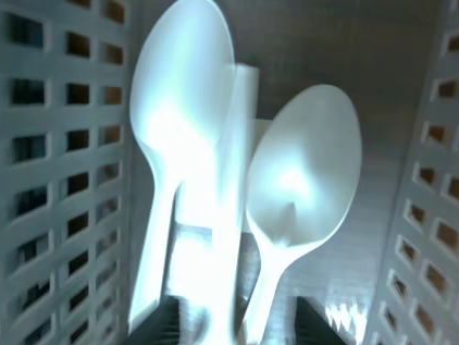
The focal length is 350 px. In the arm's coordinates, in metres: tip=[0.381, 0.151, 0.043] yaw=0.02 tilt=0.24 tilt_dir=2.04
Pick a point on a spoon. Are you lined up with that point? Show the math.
Spoon: at (307, 159)
Where the gripper would land: (248, 253)
Offset right in the picture ≈ 0.022 m
Offset up in the picture ≈ 0.040 m
Picture right, in the arm's axes = (cos(yaw), sin(yaw)) = (cos(0.02), sin(0.02)) = (1.000, 0.020)
Picture up, in the arm's axes = (-sin(yaw), cos(yaw)) = (-0.020, 1.000)
Move = offset right × picture right + offset up × picture up = 0.022 × (1.000, 0.020) + 0.040 × (-0.020, 1.000) = (0.021, 0.040) m
Goal = tip + move = (0.381, 0.151) + (0.021, 0.040) = (0.402, 0.191) m
Length of the move = √(0.021² + 0.040²) = 0.045 m
Lined up (within 0.02 m)? 0.045 ≥ 0.02, so no
